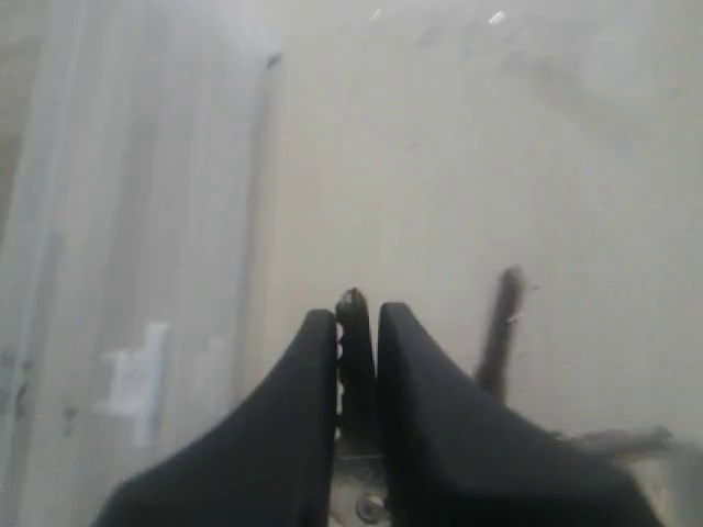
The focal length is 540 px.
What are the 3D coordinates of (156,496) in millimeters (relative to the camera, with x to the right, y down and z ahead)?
(-20, 27, 57)

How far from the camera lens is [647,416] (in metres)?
0.187

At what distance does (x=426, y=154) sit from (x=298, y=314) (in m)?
0.093

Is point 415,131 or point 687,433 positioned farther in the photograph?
point 415,131

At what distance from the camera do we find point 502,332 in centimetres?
21.2

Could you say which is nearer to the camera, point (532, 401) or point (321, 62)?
point (532, 401)

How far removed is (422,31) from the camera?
0.266 meters

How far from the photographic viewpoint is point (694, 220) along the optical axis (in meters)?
0.201

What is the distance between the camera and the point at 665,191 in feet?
0.679

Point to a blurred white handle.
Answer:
[137, 379]

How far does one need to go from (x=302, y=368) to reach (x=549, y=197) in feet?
0.526

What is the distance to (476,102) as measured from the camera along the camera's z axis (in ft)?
0.804

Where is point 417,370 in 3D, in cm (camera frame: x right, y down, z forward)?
(1.1, 2.1, 8.5)

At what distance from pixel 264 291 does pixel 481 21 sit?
6.44 inches

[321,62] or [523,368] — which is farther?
[321,62]

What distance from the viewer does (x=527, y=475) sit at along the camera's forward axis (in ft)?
0.179

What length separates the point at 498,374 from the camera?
208mm

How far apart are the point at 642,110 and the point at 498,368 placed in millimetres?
119
